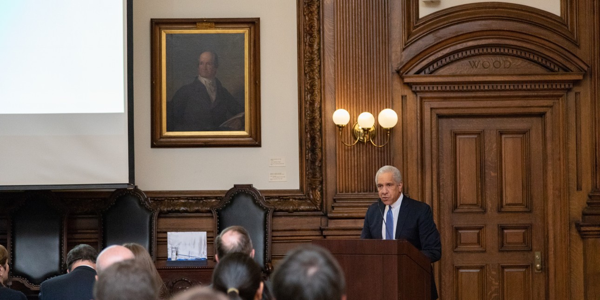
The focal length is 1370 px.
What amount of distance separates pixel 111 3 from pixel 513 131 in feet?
14.3

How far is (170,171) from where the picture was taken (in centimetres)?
1436

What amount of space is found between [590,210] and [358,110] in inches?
99.7

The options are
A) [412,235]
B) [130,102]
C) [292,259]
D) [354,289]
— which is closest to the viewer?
[292,259]

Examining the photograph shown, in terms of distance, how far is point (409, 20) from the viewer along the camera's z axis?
14.2m

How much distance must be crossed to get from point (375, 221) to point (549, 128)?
3.88 metres

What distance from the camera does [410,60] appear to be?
1402 centimetres

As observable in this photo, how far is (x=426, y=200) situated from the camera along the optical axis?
1408cm

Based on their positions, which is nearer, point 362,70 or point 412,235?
point 412,235

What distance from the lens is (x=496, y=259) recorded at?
46.0ft

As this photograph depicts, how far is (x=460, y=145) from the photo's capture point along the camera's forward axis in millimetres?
14250

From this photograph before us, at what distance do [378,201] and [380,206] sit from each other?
5 cm

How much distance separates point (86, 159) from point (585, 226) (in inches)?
196

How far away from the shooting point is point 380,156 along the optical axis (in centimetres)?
1399

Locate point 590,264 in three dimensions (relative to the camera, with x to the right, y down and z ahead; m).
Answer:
(2.91, 1.14, 13.73)

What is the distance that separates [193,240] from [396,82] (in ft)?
8.67

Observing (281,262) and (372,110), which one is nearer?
(281,262)

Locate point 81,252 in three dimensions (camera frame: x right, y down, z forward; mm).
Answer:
(-1327, 624, 8336)

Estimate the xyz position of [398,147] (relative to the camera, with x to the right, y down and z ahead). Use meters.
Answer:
(1.01, -0.03, 13.99)

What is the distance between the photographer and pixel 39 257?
534 inches

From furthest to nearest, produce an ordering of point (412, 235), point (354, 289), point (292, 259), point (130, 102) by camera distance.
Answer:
point (130, 102) > point (412, 235) > point (354, 289) > point (292, 259)

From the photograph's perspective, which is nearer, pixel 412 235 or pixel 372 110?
pixel 412 235

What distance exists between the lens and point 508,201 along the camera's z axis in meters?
14.1
